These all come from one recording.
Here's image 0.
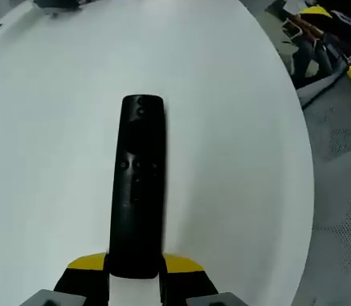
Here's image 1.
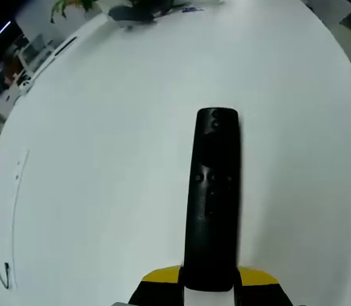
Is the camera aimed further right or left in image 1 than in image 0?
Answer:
left
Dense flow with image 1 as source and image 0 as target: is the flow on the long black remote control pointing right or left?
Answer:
left
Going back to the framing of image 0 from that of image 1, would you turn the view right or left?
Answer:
right
